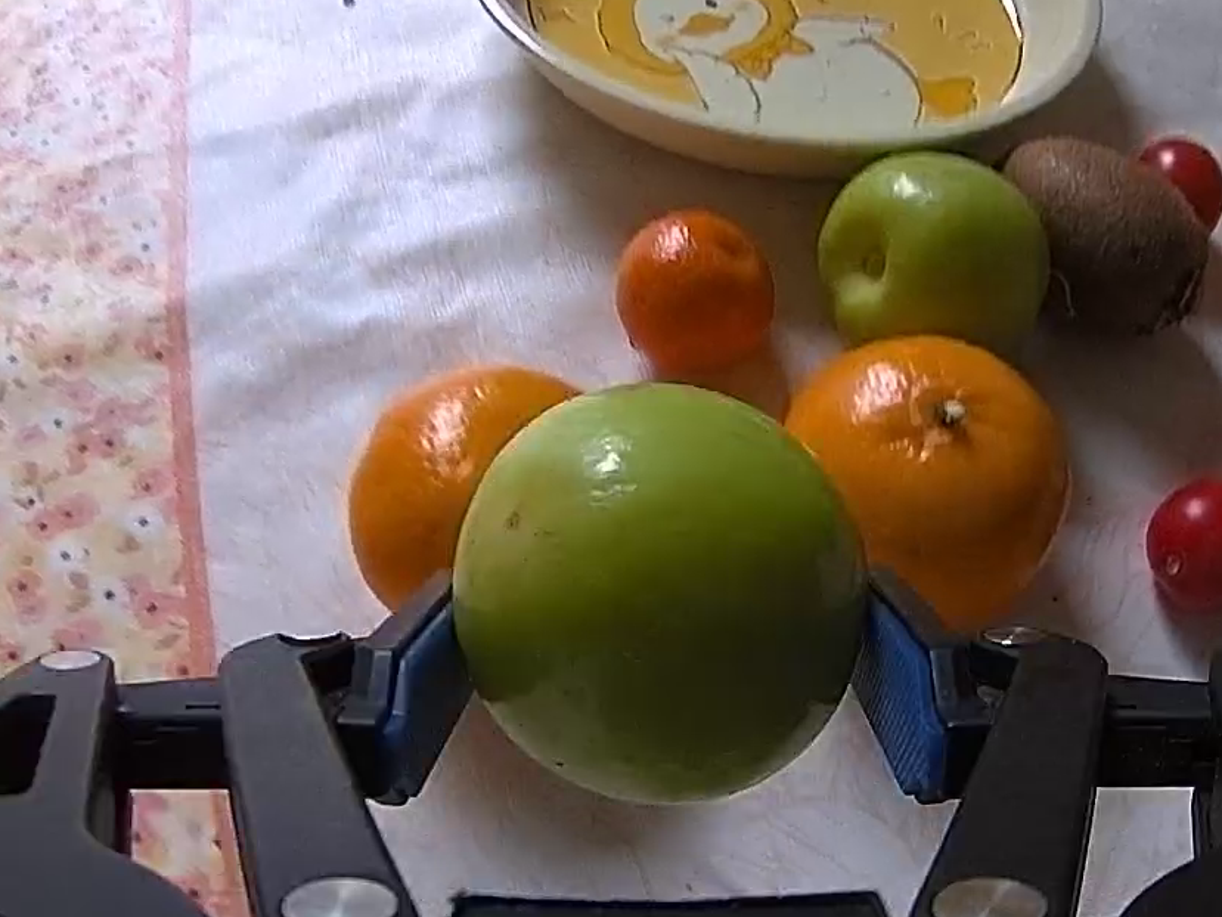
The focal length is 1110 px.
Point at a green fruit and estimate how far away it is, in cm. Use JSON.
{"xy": [653, 566], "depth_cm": 11.2}
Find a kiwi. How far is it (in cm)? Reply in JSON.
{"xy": [1128, 245], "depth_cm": 25.0}
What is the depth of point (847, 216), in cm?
25.2
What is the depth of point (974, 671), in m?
0.106
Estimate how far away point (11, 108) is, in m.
0.312
